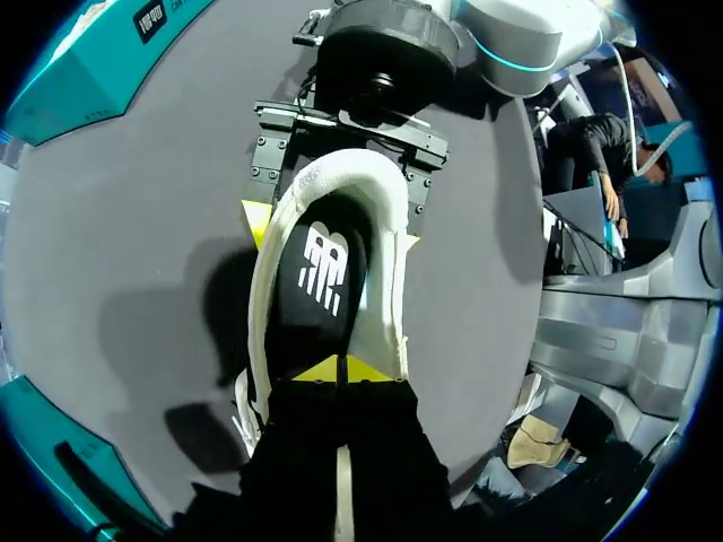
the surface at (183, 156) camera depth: 6.2 in.
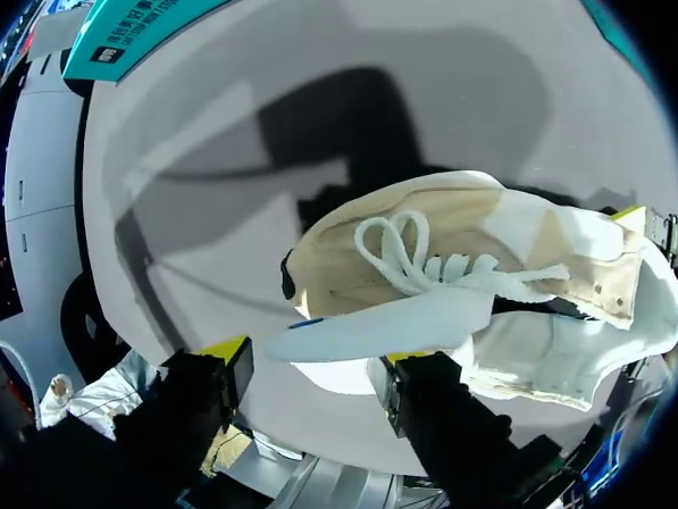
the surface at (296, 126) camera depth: 6.4 in.
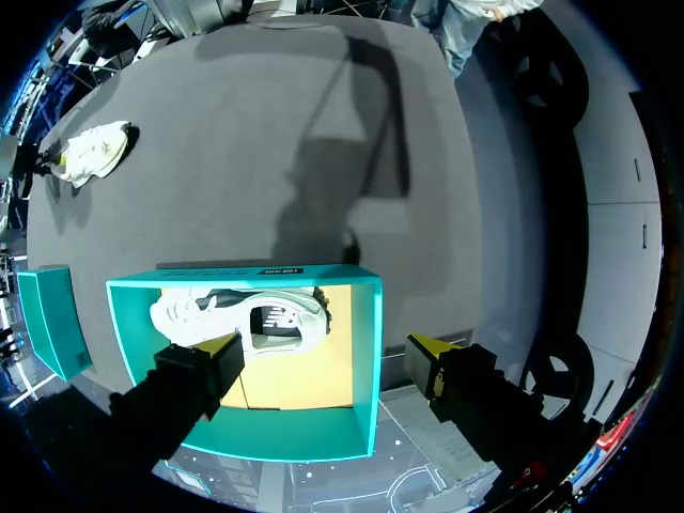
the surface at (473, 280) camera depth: 15.7 in.
